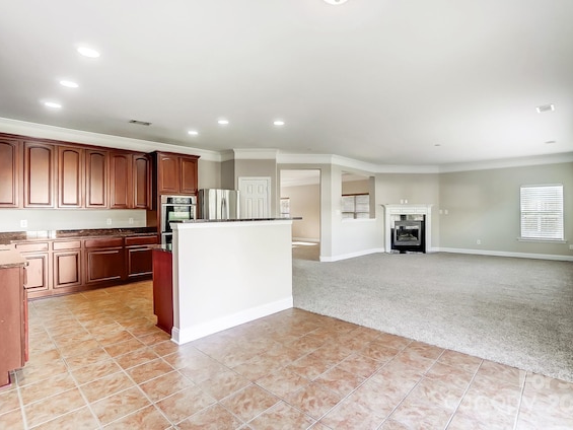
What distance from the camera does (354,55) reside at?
8.96 ft

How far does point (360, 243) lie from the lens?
8749 millimetres

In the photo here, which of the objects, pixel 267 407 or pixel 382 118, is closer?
pixel 267 407

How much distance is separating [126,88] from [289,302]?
3.12m

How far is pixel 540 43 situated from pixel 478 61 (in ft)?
1.48

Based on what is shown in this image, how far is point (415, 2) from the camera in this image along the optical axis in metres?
2.03

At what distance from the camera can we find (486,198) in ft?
27.7

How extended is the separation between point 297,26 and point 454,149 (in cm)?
571

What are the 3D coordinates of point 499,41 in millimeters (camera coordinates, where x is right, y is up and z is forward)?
(1702, 1388, 2455)

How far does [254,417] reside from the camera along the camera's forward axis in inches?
75.3

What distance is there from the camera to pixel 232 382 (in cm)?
231

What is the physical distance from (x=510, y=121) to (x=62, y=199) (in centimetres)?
696

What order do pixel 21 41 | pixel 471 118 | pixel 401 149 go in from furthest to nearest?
pixel 401 149 → pixel 471 118 → pixel 21 41

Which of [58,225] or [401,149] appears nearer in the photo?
[58,225]

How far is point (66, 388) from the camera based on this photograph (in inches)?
90.7

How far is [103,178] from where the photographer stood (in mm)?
5441

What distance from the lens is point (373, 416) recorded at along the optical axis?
189 cm

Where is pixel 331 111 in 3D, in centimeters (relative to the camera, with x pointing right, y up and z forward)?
(61, 140, 425)

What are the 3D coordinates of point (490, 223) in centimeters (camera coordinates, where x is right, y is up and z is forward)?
(555, -24, 838)

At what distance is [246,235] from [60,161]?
11.4 ft

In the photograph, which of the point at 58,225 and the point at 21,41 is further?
the point at 58,225

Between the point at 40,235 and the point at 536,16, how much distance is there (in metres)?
6.33

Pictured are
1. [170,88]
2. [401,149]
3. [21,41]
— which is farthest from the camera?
[401,149]
